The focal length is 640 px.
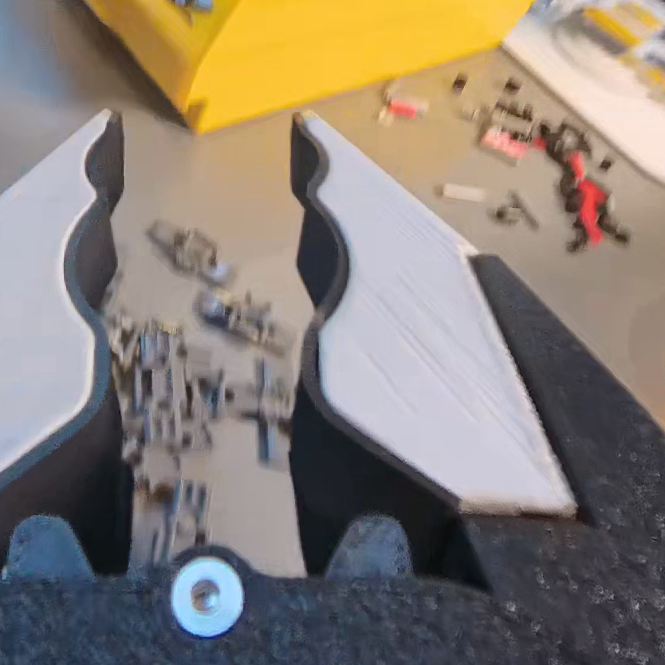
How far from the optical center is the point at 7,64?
0.265m

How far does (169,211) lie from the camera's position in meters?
0.260

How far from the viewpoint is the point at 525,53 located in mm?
442

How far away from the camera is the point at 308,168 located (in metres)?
0.122

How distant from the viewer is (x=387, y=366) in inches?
3.22

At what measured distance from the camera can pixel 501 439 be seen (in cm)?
7.7

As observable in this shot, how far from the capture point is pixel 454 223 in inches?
12.81

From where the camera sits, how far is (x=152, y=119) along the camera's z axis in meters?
0.284
